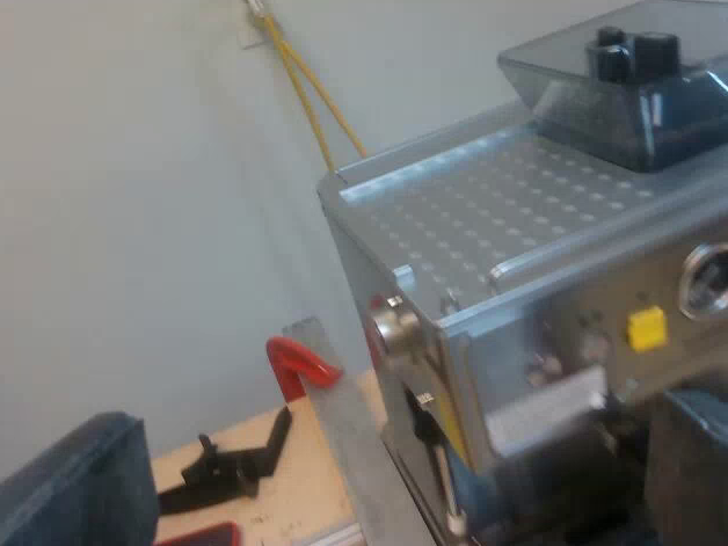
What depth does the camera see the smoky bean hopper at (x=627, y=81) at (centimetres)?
The depth is 39.0 centimetres.
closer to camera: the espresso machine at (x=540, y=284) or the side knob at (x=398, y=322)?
Closer: the espresso machine
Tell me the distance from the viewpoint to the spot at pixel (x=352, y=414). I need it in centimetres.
About 72.8 centimetres.
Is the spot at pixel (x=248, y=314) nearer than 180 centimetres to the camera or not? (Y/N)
Y
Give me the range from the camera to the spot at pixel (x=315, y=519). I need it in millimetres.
It's roughly 671 millimetres from the lens.
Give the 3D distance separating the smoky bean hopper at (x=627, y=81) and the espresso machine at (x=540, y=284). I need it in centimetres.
13.7 centimetres
